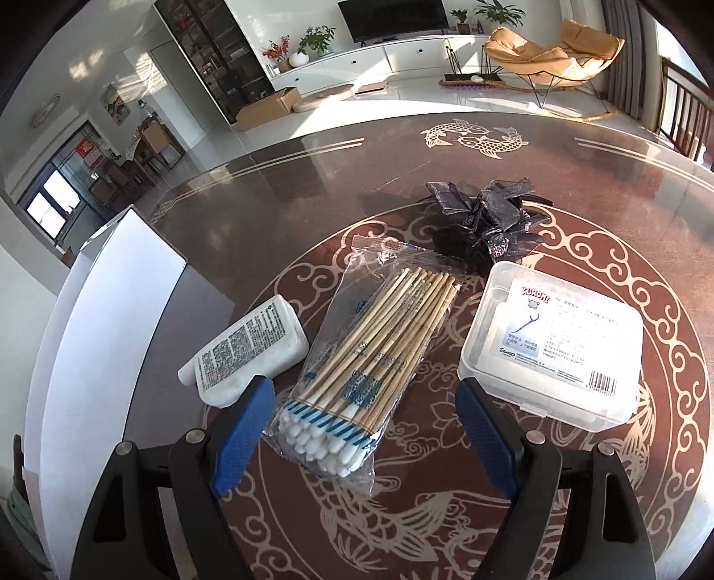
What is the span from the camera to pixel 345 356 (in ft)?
0.442

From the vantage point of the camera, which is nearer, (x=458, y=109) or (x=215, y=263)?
(x=215, y=263)

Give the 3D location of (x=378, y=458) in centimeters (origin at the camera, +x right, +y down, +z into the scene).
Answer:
(0.8, 7.7, 12.4)

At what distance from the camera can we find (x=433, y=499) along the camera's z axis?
0.105m

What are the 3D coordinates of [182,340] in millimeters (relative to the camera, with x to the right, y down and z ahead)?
(-166, 31, 213)

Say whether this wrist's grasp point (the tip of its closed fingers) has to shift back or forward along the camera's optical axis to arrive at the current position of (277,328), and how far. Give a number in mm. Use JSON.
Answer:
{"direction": "forward", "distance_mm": 32}

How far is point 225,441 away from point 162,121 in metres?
4.723

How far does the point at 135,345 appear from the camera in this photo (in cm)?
21.0

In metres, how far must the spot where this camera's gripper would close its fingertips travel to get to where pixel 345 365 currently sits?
0.012

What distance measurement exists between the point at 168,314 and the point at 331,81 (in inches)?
109.02

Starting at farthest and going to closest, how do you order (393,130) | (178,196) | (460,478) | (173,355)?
1. (178,196)
2. (393,130)
3. (173,355)
4. (460,478)

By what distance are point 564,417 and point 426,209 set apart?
168 mm

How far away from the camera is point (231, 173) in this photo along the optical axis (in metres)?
0.373

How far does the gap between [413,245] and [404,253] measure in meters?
0.013

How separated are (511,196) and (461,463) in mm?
156

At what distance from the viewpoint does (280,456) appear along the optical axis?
139mm

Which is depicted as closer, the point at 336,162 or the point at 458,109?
the point at 336,162

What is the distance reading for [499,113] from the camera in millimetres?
252

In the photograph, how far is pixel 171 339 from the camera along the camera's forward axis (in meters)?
0.219

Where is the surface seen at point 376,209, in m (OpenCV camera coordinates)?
(0.012, -0.078, 0.213)

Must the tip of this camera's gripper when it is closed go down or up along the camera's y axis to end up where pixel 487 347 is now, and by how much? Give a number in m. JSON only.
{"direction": "up", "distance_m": 0.019}

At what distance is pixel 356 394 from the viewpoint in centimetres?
12.1

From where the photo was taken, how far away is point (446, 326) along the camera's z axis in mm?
149

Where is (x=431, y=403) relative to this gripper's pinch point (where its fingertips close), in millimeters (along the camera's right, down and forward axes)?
(34, 13, 2)

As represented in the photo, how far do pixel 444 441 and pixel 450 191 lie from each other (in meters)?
0.147

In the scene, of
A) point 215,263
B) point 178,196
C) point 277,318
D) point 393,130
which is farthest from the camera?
point 178,196

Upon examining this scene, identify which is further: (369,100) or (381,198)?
(369,100)
